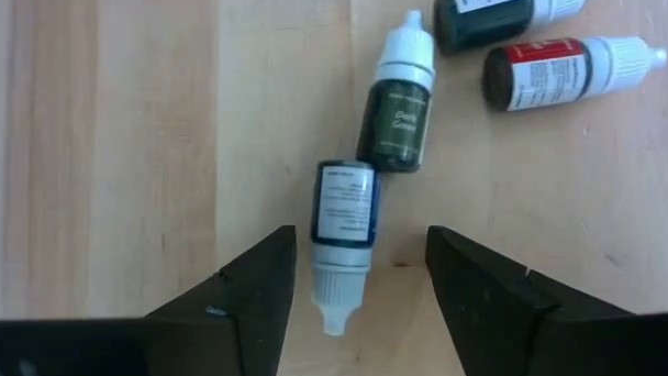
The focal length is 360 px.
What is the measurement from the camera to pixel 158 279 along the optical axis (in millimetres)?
114

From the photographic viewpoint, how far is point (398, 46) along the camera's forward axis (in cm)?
10.0

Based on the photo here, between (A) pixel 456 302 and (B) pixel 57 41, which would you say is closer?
(A) pixel 456 302

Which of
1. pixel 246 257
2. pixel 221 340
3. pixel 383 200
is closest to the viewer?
pixel 221 340

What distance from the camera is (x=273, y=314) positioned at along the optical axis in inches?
3.12

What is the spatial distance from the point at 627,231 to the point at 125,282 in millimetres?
155

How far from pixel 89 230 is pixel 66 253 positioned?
11mm

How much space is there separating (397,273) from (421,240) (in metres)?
0.012

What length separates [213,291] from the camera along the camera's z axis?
0.066 m

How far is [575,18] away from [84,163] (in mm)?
167

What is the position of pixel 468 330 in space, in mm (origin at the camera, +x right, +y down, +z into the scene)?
(31, 33, 82)

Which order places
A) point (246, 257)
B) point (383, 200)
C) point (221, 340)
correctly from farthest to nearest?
1. point (383, 200)
2. point (246, 257)
3. point (221, 340)

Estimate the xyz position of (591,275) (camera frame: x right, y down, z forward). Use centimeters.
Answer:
(7.6, 2.6, 10.4)

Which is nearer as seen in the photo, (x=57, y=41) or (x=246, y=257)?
(x=246, y=257)

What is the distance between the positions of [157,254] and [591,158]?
13.8 centimetres

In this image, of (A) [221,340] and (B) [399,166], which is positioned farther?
(B) [399,166]

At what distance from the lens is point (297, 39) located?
0.386 feet

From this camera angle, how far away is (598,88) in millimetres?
96

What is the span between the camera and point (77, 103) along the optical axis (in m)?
0.122

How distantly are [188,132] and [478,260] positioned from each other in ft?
0.312

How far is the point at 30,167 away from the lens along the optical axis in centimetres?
12.1

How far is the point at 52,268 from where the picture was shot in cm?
11.7

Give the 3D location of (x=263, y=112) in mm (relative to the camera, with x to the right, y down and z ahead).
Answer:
(-23, -24, 116)
